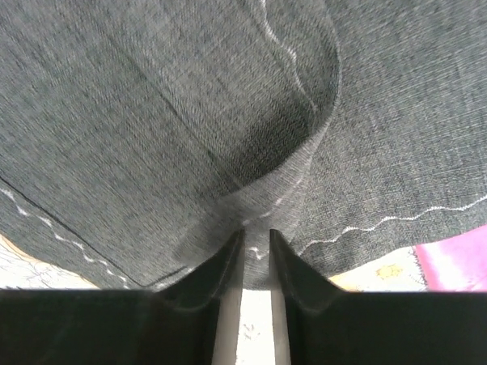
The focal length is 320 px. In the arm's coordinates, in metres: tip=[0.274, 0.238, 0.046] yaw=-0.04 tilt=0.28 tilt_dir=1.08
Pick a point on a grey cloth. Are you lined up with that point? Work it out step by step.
Grey cloth: at (348, 125)
Going straight down, the gripper lands at: (254, 223)
Gap right in the image ≈ 0.045 m
Gap up in the image ≈ 0.044 m
Image right, in the arm's axes = (cos(yaw), sin(yaw)) = (cos(-0.04), sin(-0.04)) = (0.999, -0.040)
Image up, in the arm's axes = (-sin(yaw), cos(yaw)) = (0.040, 0.999)
Move = gap right · image right + gap up · image up = 0.045 · (0.999, -0.040) + 0.044 · (0.040, 0.999) = (0.047, 0.042) m
New position = tip + move = (0.274, 0.238) + (0.047, 0.042) = (0.321, 0.280) m
Length of the move = √(0.047² + 0.042²) = 0.063 m
Lined up (within 0.02 m)? 0.063 ≥ 0.02, so no
